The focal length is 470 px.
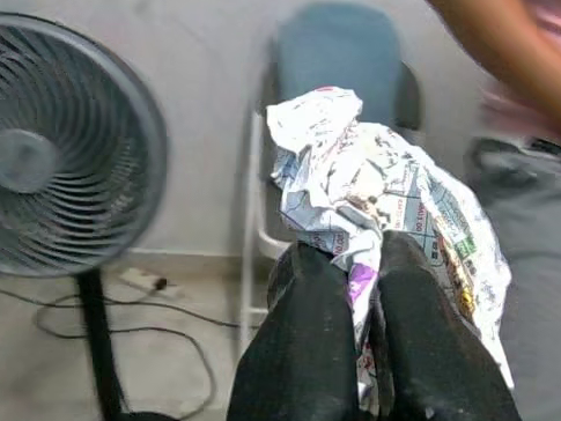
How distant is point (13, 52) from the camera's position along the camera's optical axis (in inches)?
18.06

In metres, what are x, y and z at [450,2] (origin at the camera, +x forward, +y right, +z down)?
(0.551, 0.202, -0.246)

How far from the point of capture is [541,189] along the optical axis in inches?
20.00

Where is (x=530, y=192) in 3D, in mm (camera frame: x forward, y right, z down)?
(516, 285, -20)

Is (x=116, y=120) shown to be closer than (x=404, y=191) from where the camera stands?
No

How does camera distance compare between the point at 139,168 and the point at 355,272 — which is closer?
the point at 355,272

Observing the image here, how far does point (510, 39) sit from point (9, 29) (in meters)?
0.50

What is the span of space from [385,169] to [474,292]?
0.03 m

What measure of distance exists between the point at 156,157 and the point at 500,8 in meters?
0.41

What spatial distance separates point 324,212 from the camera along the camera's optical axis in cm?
8.5

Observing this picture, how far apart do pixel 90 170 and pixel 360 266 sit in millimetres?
469

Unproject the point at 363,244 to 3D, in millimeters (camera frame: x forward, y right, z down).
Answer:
(81, 15, 6)

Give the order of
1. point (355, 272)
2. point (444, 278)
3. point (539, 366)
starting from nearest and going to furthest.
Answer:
point (355, 272) < point (444, 278) < point (539, 366)

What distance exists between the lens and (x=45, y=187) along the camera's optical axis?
1.600ft

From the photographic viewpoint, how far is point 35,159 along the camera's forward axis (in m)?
0.48

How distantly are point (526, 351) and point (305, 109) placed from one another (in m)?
0.44

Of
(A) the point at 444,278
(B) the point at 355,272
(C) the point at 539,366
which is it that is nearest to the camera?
(B) the point at 355,272

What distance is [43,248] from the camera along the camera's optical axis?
0.51m

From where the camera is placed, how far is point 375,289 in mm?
75

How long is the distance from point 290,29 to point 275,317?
1.06 meters

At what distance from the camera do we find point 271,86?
1069 millimetres

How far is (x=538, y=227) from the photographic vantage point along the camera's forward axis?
19.31 inches

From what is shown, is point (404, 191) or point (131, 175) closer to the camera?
point (404, 191)
